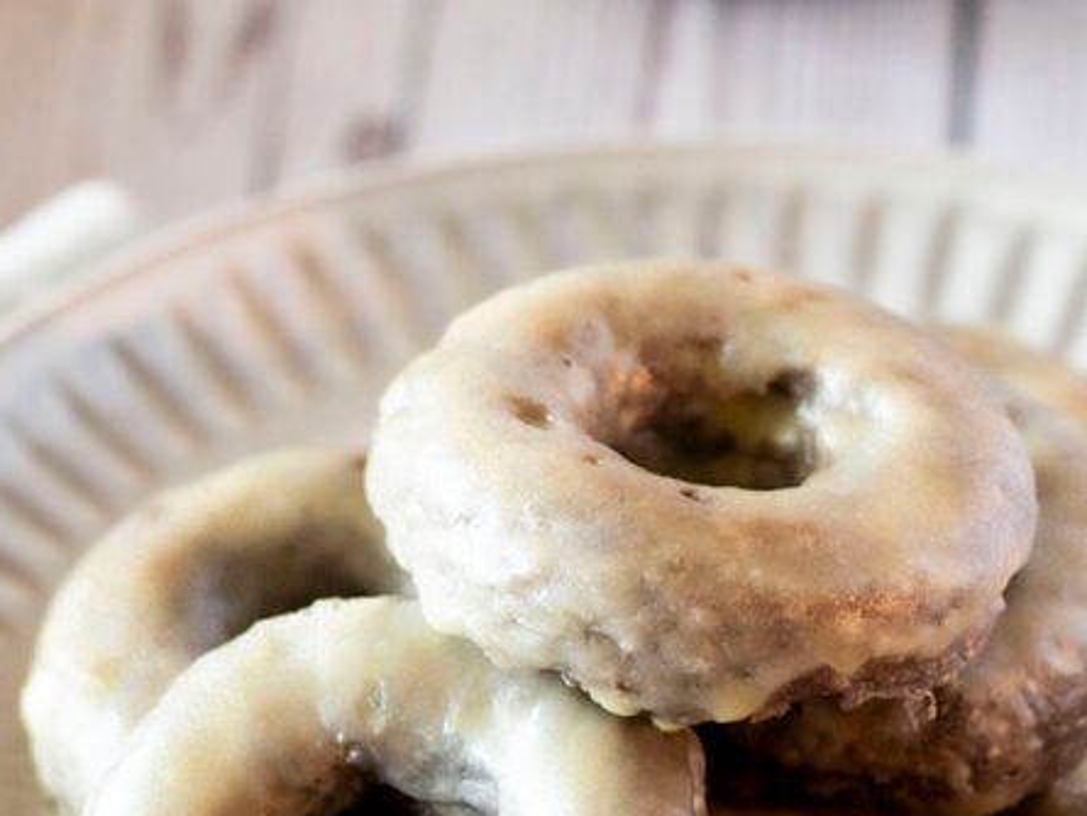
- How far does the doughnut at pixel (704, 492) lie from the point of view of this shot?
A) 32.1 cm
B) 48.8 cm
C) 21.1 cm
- A)
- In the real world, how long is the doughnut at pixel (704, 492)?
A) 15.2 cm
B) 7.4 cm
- B)
